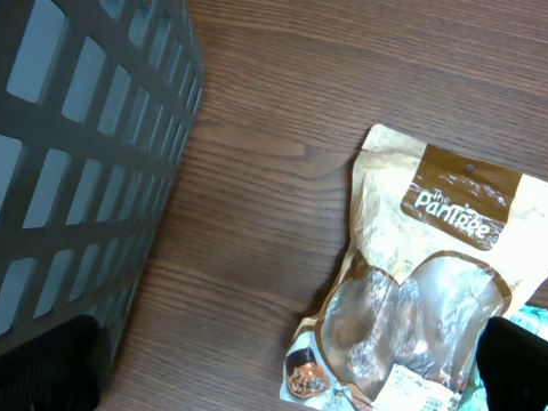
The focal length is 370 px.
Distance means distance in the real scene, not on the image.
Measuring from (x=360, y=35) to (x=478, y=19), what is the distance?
0.097 metres

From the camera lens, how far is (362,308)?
263 mm

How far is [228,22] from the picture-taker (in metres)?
0.310

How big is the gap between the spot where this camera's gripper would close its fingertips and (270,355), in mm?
222

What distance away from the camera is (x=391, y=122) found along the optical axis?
29.9 centimetres

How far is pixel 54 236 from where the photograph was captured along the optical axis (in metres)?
0.141

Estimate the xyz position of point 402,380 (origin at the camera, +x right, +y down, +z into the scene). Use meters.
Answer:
(0.091, 0.125, 0.260)

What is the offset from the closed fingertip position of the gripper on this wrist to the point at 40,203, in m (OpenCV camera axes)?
(-0.079, -0.035, 0.030)

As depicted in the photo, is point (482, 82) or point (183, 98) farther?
point (482, 82)

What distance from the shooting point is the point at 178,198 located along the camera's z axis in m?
0.307

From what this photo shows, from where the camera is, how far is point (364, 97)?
30.1 cm

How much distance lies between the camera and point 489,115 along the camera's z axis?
0.294 meters

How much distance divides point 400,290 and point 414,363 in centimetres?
5.4

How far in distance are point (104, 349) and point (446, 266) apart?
23.1cm

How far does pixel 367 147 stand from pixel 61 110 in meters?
0.220

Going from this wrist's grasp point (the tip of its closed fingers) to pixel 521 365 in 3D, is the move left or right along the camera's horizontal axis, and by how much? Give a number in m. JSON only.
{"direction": "right", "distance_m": 0.051}

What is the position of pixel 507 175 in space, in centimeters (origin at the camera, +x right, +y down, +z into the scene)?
(17.0, -2.2, 26.6)

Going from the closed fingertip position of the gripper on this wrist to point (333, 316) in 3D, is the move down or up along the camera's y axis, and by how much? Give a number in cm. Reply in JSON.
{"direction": "down", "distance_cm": 4.8}

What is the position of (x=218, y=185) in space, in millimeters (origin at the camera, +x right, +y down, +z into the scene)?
(-45, -16, 305)

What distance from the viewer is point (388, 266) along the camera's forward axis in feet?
0.846

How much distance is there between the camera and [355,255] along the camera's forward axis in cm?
27.0

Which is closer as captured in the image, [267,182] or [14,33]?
[14,33]

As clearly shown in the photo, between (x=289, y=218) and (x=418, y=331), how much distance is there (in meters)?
0.126

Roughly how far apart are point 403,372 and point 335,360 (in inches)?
1.92

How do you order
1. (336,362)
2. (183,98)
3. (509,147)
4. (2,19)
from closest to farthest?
(2,19)
(183,98)
(336,362)
(509,147)

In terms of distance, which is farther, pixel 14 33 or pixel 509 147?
pixel 509 147

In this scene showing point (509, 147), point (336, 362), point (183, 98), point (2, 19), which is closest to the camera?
point (2, 19)
